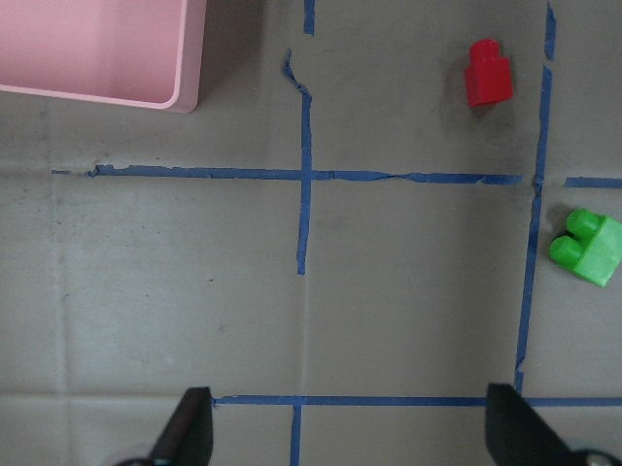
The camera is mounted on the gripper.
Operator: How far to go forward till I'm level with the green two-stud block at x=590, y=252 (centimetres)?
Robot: 28.0
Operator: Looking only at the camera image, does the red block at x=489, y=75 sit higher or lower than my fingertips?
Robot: Higher
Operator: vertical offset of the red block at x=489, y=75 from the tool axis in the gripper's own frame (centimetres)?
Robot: up by 18.0
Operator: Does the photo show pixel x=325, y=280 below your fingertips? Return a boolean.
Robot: False
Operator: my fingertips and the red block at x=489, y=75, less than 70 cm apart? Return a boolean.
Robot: True
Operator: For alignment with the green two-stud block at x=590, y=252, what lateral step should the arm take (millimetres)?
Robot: right by 258
